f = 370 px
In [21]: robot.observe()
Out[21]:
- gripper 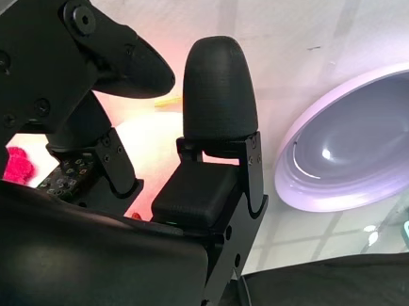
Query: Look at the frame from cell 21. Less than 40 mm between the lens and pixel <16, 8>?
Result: no
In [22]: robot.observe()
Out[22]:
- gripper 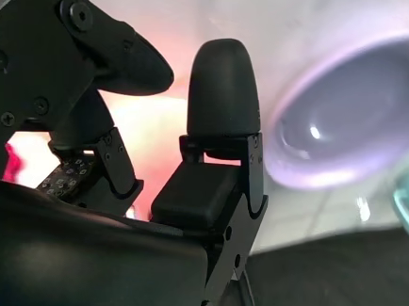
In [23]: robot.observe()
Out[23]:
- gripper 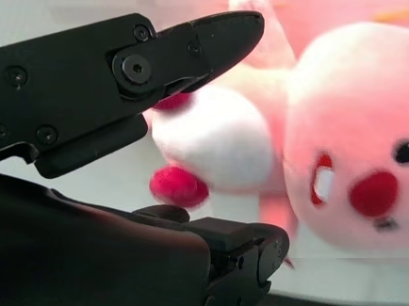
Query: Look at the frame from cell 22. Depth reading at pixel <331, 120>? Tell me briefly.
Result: Judging by eye, pixel <331, 120> is 377 mm from the camera.
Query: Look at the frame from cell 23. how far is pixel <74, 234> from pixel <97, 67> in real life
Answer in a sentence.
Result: The actual distance between pixel <97, 67> and pixel <74, 234> is close to 34 mm.
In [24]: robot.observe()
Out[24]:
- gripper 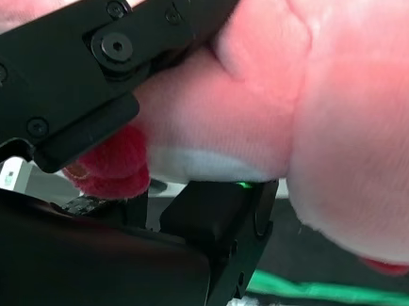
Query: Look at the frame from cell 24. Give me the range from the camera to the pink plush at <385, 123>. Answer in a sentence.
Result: The pink plush at <385, 123> lies at roughly 84 mm from the camera.
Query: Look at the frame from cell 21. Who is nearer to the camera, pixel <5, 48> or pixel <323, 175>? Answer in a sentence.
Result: Of the two, pixel <5, 48> and pixel <323, 175>, the one nearest the camera is pixel <5, 48>.
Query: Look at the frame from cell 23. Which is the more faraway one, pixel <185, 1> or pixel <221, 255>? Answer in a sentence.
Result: Ranking pixel <185, 1> and pixel <221, 255> by depth, the farther comes out as pixel <185, 1>.
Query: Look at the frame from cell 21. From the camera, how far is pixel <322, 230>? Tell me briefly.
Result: The scene depth at pixel <322, 230> is 514 mm.
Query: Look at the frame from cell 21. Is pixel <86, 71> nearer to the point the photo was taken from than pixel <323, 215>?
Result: yes
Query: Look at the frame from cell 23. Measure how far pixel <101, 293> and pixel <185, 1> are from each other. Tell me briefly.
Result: The distance separating pixel <101, 293> and pixel <185, 1> is roughly 179 mm.
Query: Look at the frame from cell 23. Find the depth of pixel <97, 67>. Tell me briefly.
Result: Pixel <97, 67> is at a depth of 78 mm.
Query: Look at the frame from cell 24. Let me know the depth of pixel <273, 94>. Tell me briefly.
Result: The depth of pixel <273, 94> is 97 mm.
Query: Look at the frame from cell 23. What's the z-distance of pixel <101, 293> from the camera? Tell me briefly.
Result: From the lens, pixel <101, 293> is about 69 mm away.
